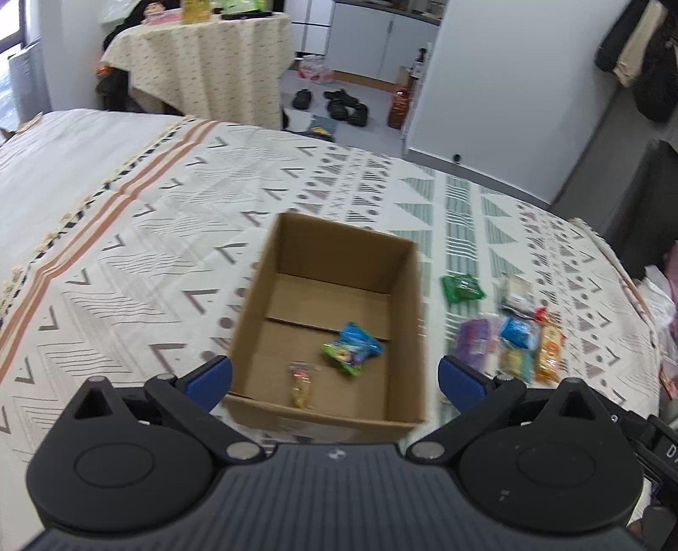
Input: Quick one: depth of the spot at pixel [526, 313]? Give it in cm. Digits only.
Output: 40.0
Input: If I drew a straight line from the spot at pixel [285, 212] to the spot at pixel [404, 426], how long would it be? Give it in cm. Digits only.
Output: 23.0
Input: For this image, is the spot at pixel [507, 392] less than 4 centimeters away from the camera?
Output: No.
